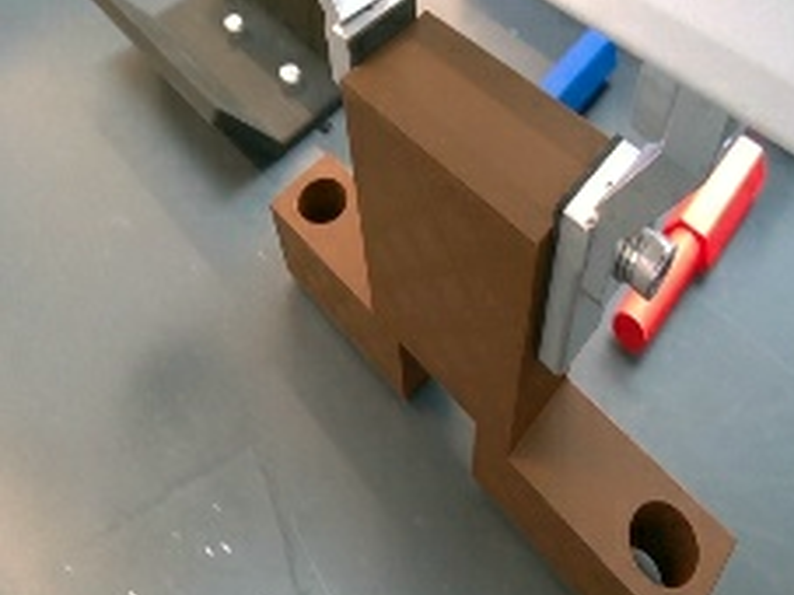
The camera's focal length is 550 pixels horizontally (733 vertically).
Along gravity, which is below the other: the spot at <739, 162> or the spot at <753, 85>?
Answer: The spot at <739, 162> is lower.
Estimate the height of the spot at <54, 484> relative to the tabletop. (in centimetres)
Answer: Its height is 0.0 cm.
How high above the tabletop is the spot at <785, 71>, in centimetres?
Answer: It's 14.5 cm up.
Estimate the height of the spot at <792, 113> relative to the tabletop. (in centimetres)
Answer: Its height is 14.2 cm.
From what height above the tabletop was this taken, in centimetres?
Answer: It's 18.4 cm up.
